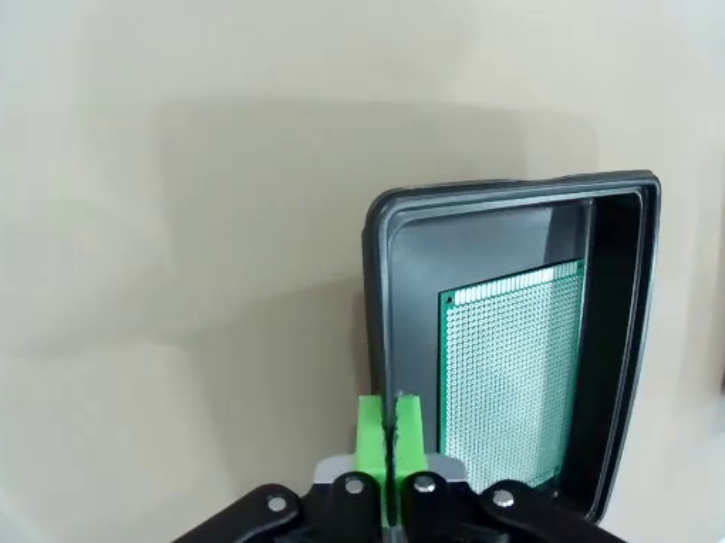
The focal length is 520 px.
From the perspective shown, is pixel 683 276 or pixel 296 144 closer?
pixel 296 144

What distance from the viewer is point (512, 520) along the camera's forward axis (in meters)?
0.091

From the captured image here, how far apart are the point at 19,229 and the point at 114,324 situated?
0.052m

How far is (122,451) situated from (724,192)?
14.90 inches

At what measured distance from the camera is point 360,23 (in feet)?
0.617

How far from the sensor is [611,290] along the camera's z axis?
19.1cm

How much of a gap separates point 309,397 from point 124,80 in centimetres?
14.5

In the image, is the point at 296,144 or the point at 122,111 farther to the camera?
the point at 296,144

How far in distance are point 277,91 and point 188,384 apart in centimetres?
11.8

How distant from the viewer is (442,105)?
0.206 meters

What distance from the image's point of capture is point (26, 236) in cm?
16.1

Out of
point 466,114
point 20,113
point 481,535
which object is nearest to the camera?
point 481,535

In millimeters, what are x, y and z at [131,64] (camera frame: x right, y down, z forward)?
(-85, -75, 163)

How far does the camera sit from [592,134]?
235 mm

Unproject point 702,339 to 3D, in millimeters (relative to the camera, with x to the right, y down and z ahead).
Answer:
(236, 47, 298)

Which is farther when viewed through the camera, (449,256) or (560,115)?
(560,115)

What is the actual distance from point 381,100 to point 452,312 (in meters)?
0.089

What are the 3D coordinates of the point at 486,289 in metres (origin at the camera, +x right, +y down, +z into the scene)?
(0.044, 0.006, 0.179)

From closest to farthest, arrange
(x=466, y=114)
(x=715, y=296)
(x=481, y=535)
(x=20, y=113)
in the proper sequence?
(x=481, y=535), (x=20, y=113), (x=466, y=114), (x=715, y=296)

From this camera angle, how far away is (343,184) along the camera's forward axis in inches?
7.79

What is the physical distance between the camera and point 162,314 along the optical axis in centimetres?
18.3

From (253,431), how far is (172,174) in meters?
0.108

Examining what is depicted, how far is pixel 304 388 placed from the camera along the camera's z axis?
0.680ft
